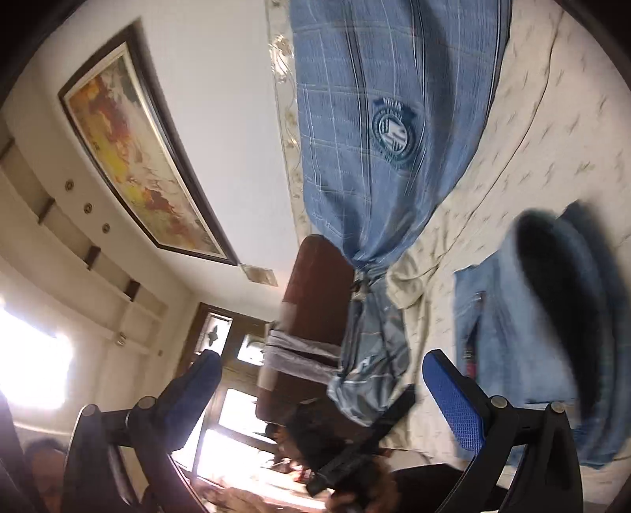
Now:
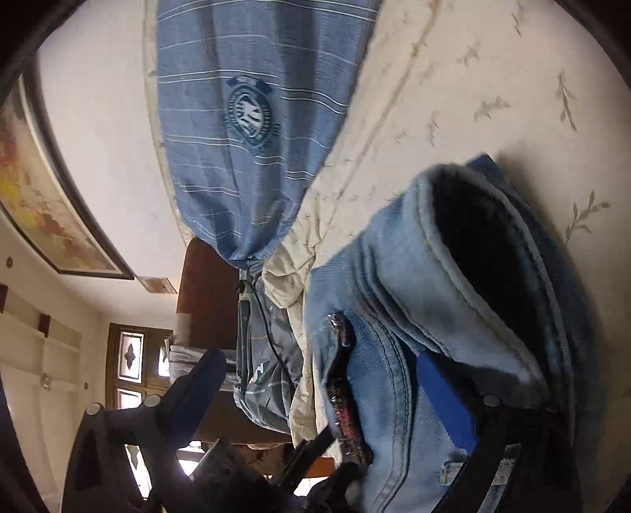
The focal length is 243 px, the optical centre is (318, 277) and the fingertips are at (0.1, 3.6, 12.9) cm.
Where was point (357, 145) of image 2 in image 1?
[489, 175]
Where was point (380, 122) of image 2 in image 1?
[509, 163]
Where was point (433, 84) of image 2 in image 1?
[550, 140]
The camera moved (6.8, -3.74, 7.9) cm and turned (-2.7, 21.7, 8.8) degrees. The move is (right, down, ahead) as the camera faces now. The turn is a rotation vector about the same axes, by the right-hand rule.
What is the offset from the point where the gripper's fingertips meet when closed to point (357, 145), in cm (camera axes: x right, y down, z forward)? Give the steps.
In image 1: (489, 175)
Lens distortion: too large to triangulate
Depth by eye ≈ 26.7 cm
Right of the camera ≈ 4.8 cm
Down from the camera ≈ -16.4 cm
Offset = (right, down, depth) - fingertips = (4.8, -16.4, 26.7) - (0.1, 3.6, 12.9) = (4.7, -20.0, 13.8) cm
Between the fingers? no
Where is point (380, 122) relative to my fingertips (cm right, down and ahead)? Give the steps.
In image 1: (509, 163)
Lens distortion: too large to triangulate
Depth by eye ≈ 21.1 cm
Right of the camera ≈ 6.5 cm
Down from the camera ≈ -16.2 cm
Offset = (right, down, depth) - fingertips = (6.5, -16.2, 21.1) - (0.1, 3.6, 12.9) = (6.4, -19.8, 8.2) cm
Between the fingers? no
